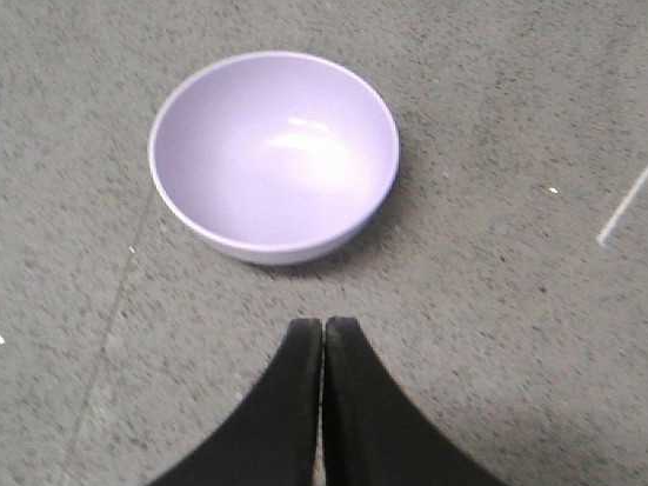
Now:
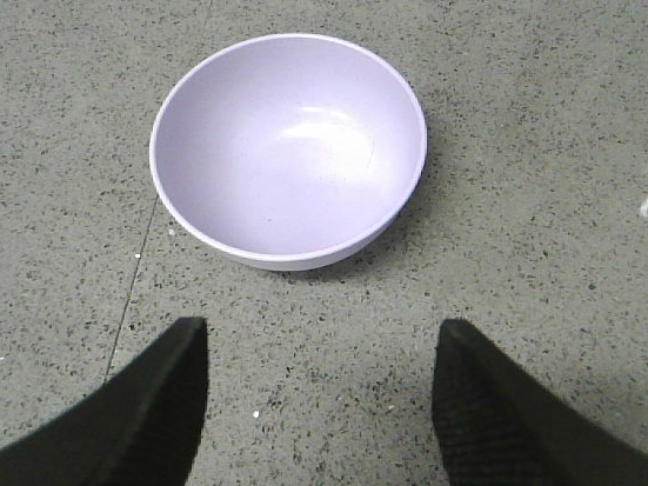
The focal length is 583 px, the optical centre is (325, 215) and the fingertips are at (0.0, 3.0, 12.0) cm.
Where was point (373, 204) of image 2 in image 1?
[348, 207]
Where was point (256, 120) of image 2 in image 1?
[246, 129]
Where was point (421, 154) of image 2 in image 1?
[393, 166]
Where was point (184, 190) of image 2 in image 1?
[178, 187]
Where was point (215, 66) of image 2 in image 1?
[210, 77]
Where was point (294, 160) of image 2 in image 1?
[279, 167]
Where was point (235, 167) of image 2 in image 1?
[226, 170]
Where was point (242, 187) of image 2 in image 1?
[231, 189]
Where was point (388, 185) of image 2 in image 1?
[362, 192]
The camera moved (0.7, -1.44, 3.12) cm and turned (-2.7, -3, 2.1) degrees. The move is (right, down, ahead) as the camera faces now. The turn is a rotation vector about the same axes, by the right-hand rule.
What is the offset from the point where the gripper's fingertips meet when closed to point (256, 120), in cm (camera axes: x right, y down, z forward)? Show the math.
Same point in image 1: (246, 129)
Lens distortion: small
Without the rotation = (246, 129) rotated by (2.7, 3, -2.1) degrees = (273, 104)
Shift in x = 273 - 256 = 17 px
Pixels from centre = 273 - 325 = -52 px
Depth = (focal length × move right - pixels from centre × move ahead) / shift = (583 × 0.7 - (-52) × 3.12) / 17 = (408.1 - (-162.24)) / 17 = 570.34 / 17 = 33.5 cm
Right of the camera = (x - centre x) × depth / focal length = (256 - 325) × 33.5 / 583 = -4.0 cm
Down from the camera = (y - centre y) × depth / focal length = (120 - 215) × 33.5 / 583 = -5.5 cm
Offset = (right, down, depth) - fingertips = (-4.0, -5.5, 33.5) - (0.0, 3.0, 12.0) = (-4.0, -8.5, 21.5) cm
Between the fingers? no
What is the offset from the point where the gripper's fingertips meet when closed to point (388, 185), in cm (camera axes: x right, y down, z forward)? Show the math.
Same point in image 1: (362, 192)
Lens distortion: small
Without the rotation = (362, 192) rotated by (2.7, 3, -2.1) degrees = (392, 162)
Shift in y = 162 - 185 = -23 px
Pixels from centre = 162 - 215 = -53 px
Depth = (focal length × move down - pixels from centre × move ahead) / shift = (583 × (-1.44) - (-53) × 3.12) / (-23) = (-839.52 - (-165.36)) / (-23) = -674.16 / (-23) = 29.3 cm
Right of the camera = (x - centre x) × depth / focal length = (388 - 325) × 29.3 / 583 = 3.2 cm
Down from the camera = (y - centre y) × depth / focal length = (185 - 215) × 29.3 / 583 = -1.5 cm
Offset = (right, down, depth) - fingertips = (3.2, -1.5, 29.3) - (0.0, 3.0, 12.0) = (3.2, -4.5, 17.3) cm
Between the fingers? no
